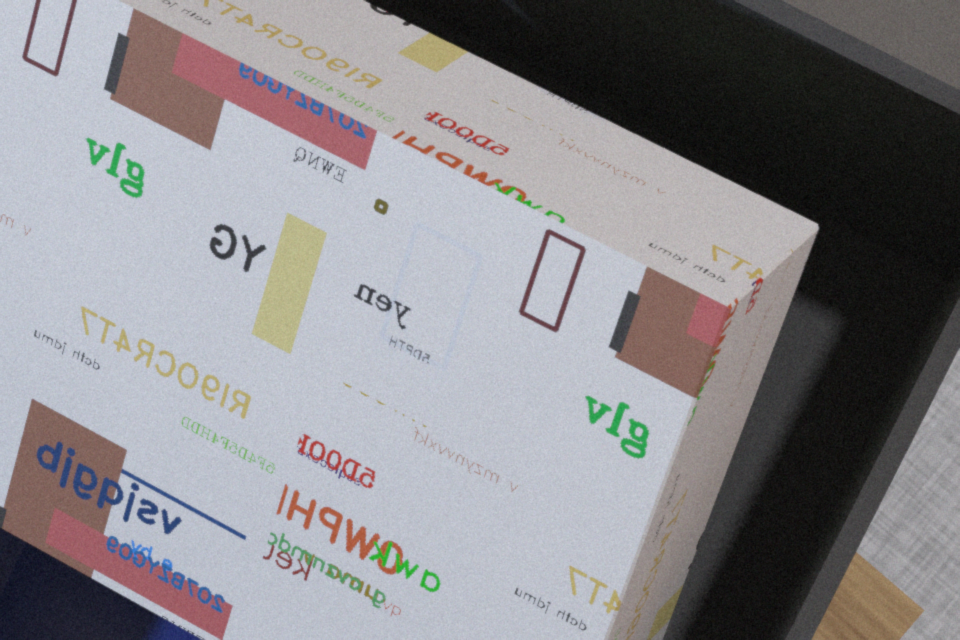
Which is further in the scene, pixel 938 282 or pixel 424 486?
pixel 938 282

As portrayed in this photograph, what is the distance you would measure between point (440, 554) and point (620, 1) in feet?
0.64

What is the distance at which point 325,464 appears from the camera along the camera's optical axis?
0.96 metres

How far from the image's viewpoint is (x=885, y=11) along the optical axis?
6.049ft

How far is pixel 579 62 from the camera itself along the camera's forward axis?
3.737ft

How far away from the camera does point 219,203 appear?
37.06 inches

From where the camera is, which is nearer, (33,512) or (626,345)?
(626,345)

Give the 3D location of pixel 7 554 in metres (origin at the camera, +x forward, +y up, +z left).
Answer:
(1.092, -0.071, 0.143)

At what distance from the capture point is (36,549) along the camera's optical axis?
1.09 m

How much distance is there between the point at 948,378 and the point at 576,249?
289mm

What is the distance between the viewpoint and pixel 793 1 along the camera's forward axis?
184.4cm

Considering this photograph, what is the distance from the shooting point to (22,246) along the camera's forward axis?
97.5 cm

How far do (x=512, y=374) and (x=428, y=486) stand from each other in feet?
0.14

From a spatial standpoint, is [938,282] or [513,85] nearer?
[513,85]

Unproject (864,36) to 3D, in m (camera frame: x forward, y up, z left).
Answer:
(1.841, 0.144, -0.196)

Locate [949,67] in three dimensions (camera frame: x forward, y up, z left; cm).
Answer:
(183.8, 12.8, -23.9)

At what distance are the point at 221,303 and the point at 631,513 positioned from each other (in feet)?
0.41

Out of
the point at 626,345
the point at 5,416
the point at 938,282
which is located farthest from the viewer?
the point at 938,282

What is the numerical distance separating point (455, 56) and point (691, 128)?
0.653ft

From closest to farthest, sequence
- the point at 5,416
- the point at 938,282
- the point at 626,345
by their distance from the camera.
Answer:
the point at 626,345 → the point at 5,416 → the point at 938,282

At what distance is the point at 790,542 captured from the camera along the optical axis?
3.747ft

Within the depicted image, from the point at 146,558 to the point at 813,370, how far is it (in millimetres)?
259

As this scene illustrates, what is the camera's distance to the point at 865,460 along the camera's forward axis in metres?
1.08
